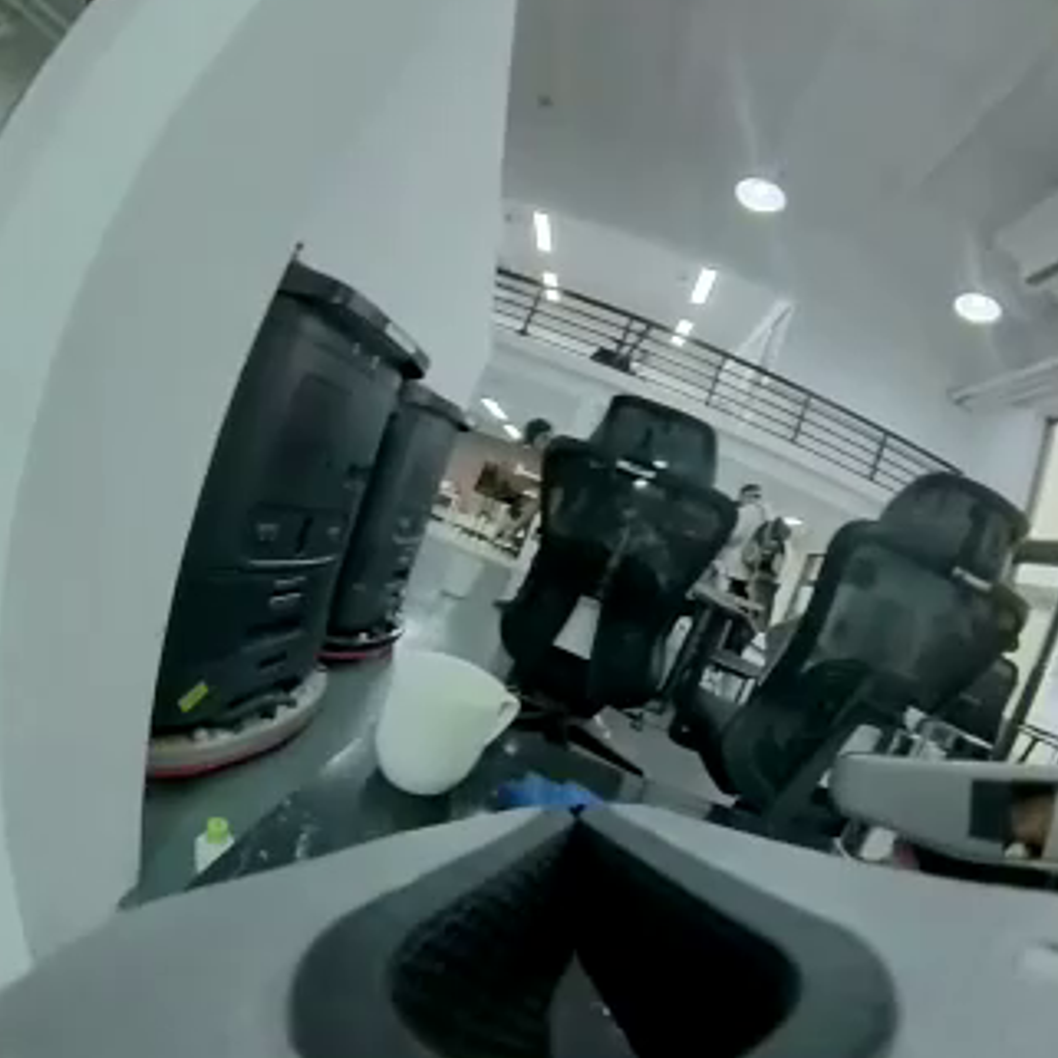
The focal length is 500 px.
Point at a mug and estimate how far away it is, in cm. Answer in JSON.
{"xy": [440, 720], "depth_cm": 30.6}
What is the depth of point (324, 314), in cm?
79.0
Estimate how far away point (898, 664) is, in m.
0.899
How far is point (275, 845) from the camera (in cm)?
21.6
